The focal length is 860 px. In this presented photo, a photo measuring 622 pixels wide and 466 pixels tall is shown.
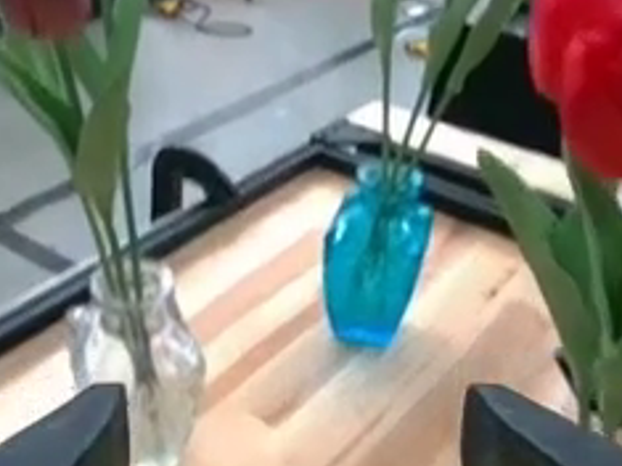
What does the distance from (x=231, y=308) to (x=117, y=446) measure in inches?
22.12

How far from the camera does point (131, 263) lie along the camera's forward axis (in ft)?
1.47

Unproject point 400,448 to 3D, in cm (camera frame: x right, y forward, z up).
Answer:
(5.5, 54.1, -13.6)

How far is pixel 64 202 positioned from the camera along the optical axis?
8.019 ft

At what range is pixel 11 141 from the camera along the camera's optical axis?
2733 millimetres

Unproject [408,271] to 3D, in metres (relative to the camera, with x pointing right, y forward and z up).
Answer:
(0.065, 0.598, -0.027)

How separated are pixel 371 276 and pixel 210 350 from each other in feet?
0.41

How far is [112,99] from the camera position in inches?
13.32

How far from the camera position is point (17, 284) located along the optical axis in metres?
2.09

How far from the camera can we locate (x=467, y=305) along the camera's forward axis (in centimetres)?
68.8

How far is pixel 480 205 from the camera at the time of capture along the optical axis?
800 millimetres

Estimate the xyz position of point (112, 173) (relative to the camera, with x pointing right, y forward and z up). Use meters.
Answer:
(-0.086, 0.363, 0.025)

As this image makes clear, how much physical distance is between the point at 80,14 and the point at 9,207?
2.24 m

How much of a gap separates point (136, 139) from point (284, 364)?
7.664 feet

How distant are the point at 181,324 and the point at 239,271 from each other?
0.23 meters

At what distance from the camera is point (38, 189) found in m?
2.50

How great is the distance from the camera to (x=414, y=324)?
65.9 centimetres

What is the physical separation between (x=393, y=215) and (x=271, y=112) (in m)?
2.55
